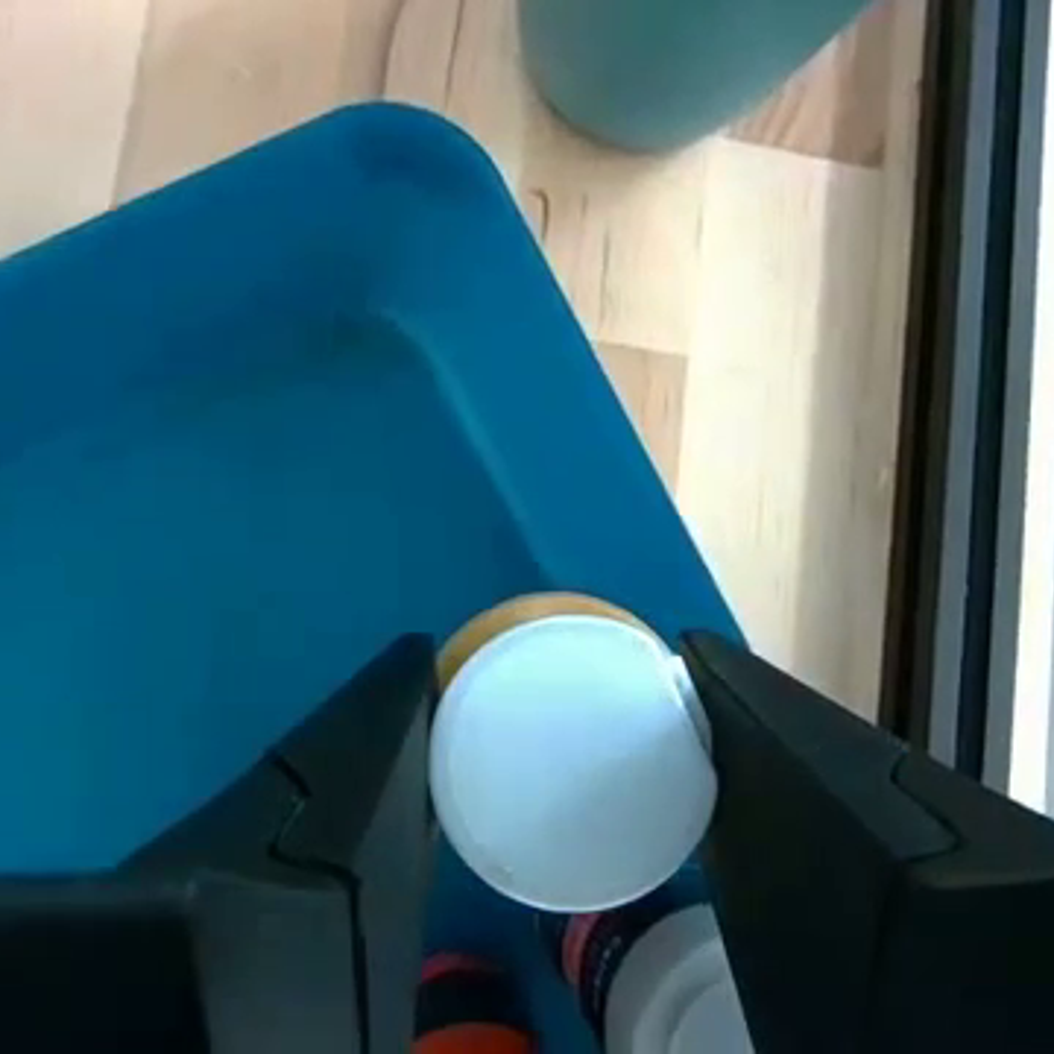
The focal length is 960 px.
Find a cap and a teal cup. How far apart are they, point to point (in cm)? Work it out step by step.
Cap: pixel (572, 786), depth ≈ 8.6 cm
Teal cup: pixel (651, 68), depth ≈ 17.9 cm
Offset across the image ≈ 11.2 cm
Depth offset = 17.9 − 8.6 = 9.3 cm
Distance = √(offset across the image² + depth offset²) = √(11.2² + 9.3²) = 14.6 cm
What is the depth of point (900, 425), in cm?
22.4
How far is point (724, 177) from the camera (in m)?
0.22
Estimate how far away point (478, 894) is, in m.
0.20
